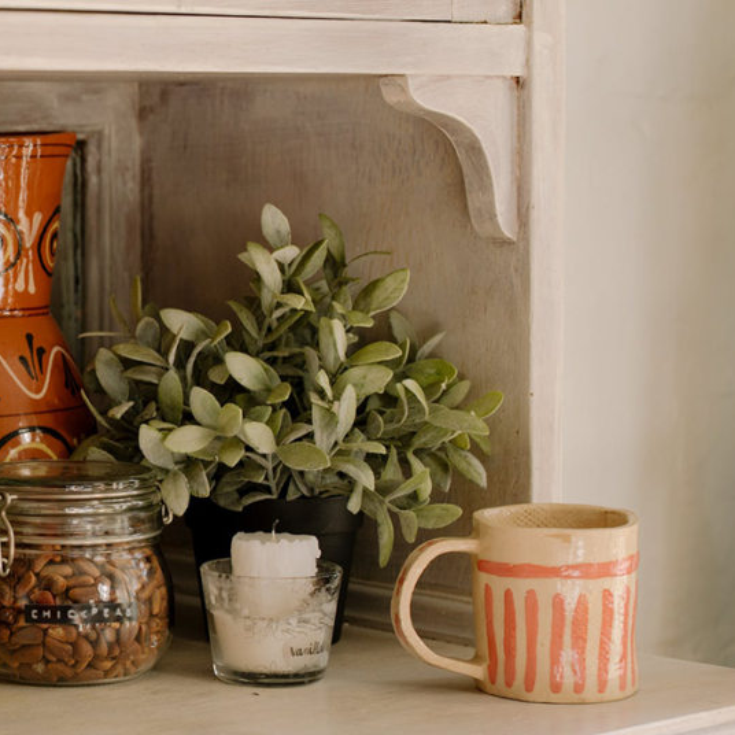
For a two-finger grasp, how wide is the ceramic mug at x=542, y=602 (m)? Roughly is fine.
0.1 metres.
